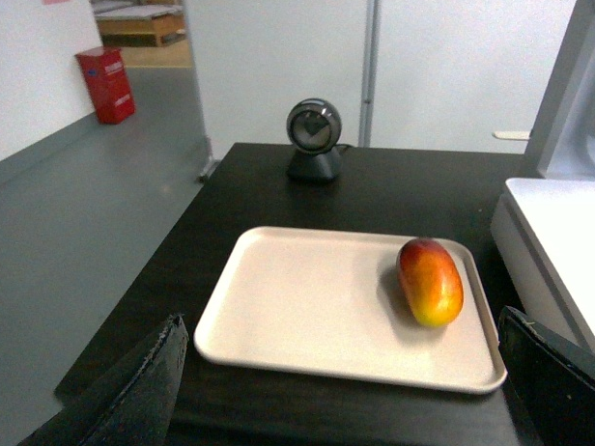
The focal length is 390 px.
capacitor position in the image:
No capacitor in view.
